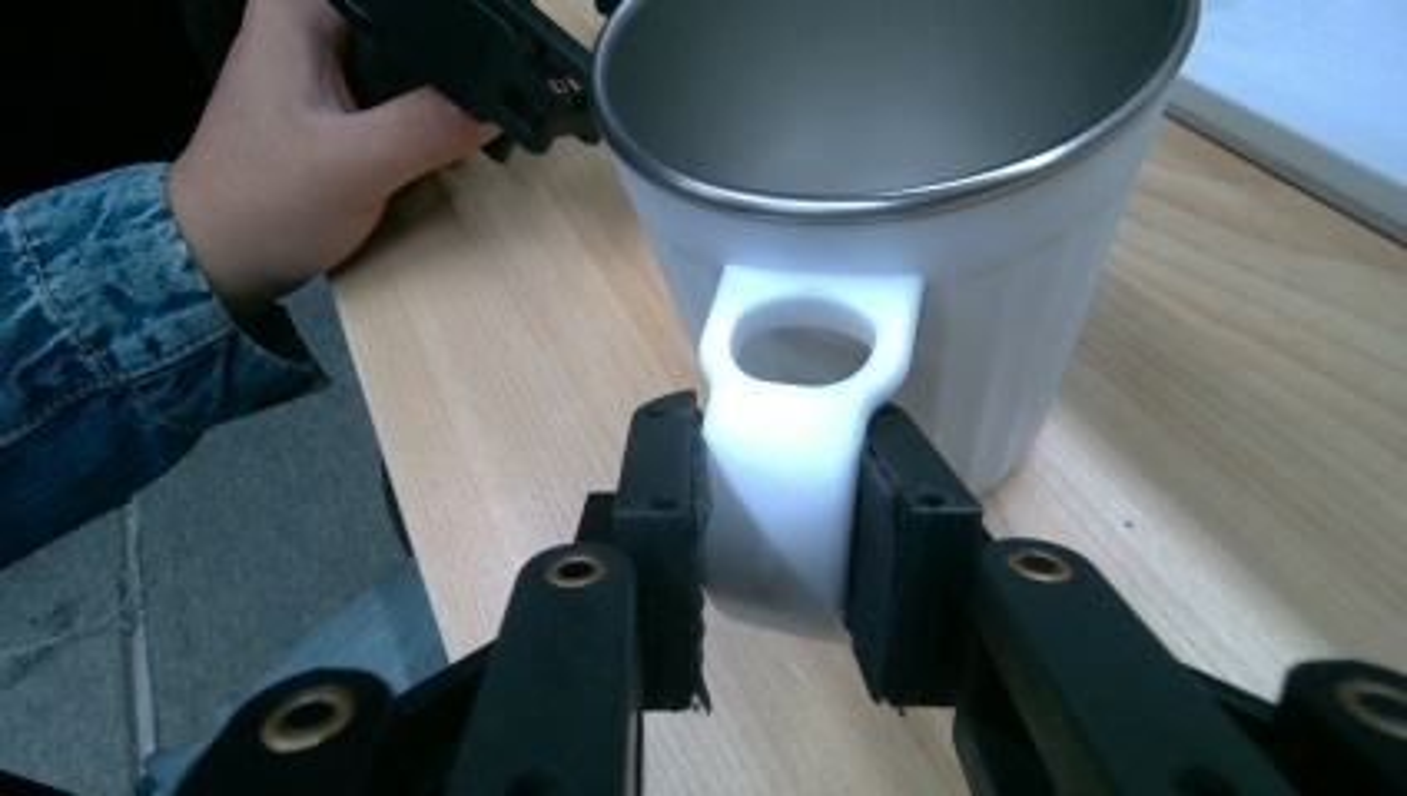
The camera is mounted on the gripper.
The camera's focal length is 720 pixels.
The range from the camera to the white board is 0.19 m.
